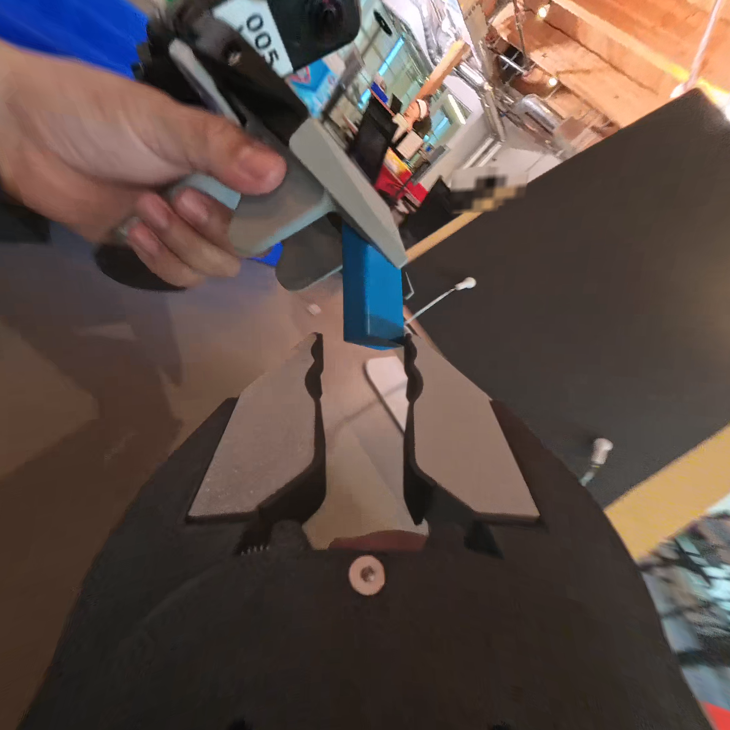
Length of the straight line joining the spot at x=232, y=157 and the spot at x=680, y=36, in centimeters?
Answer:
496.4 cm
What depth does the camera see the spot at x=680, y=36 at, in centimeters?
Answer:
281.9 cm
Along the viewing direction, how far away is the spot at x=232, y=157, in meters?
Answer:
0.121 m
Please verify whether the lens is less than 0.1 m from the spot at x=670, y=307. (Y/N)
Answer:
N
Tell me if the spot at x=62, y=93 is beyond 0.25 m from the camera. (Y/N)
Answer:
N
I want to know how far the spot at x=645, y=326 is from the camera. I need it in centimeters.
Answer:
28.7 cm
